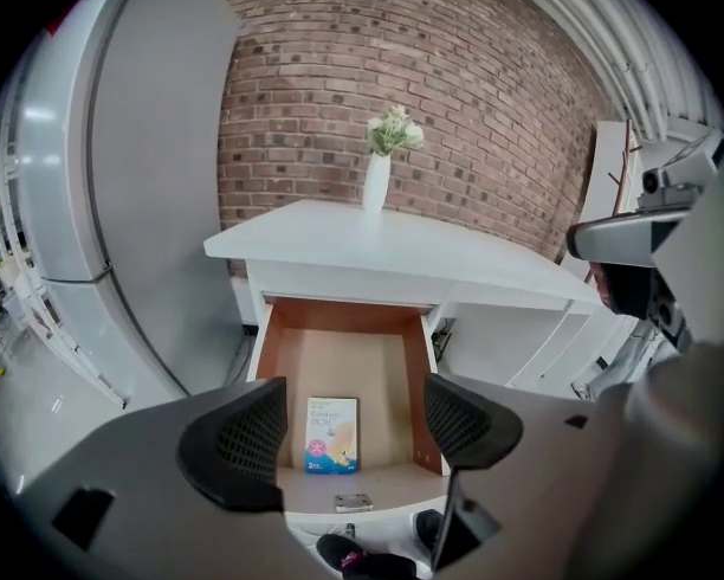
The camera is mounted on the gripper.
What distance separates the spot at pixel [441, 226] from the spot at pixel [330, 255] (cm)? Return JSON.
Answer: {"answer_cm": 53.6}
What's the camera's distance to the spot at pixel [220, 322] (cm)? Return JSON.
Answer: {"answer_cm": 67.8}
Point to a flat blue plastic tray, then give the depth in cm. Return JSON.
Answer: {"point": null, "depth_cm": null}
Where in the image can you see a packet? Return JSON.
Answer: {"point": [331, 436]}
